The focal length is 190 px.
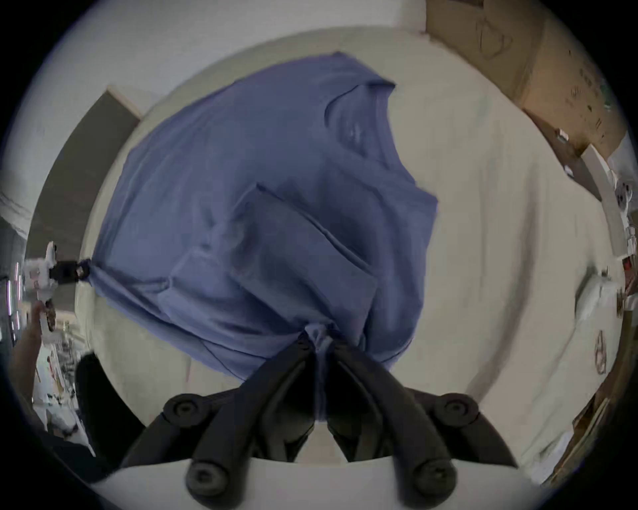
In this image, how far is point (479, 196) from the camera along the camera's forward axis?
111mm

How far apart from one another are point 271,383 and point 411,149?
0.18 metres

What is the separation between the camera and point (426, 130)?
132 millimetres

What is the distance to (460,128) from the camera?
126mm

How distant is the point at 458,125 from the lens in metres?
0.13

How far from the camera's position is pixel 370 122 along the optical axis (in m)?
0.14

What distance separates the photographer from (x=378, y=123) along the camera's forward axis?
14.3 centimetres

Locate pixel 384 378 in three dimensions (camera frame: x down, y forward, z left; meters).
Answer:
(0.048, 0.061, -0.026)

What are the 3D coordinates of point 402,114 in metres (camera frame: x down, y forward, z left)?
(-0.141, 0.142, -0.084)

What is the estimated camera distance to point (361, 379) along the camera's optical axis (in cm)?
6.1

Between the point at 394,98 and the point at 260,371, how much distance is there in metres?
0.26

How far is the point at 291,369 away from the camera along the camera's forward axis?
6.9 centimetres

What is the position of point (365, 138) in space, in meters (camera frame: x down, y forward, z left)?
(-0.104, 0.145, -0.041)

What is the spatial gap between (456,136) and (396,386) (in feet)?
0.67

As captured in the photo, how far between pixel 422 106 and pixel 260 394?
26.2 centimetres

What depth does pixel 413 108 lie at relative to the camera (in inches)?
5.58

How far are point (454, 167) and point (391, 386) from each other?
163 mm

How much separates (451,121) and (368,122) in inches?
3.63
